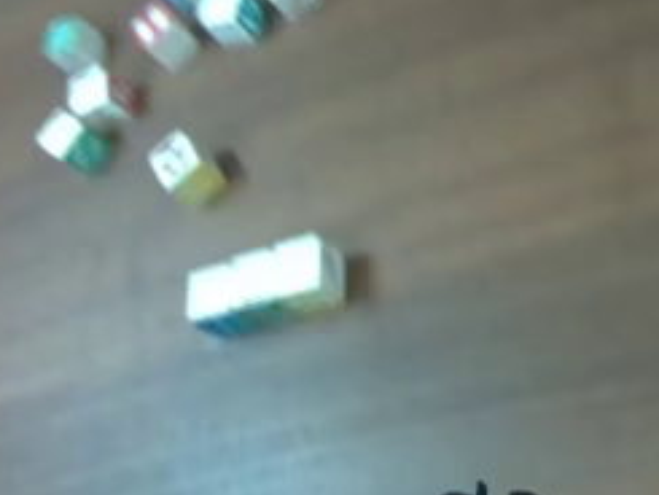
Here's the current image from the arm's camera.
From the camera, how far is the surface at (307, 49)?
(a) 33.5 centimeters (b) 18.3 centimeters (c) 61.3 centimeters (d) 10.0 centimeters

(c) 61.3 centimeters

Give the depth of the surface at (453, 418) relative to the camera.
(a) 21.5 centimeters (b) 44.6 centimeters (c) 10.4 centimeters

(b) 44.6 centimeters

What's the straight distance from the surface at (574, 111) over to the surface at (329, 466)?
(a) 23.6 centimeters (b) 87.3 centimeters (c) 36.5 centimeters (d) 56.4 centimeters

(a) 23.6 centimeters

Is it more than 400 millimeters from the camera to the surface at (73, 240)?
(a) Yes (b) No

(a) Yes

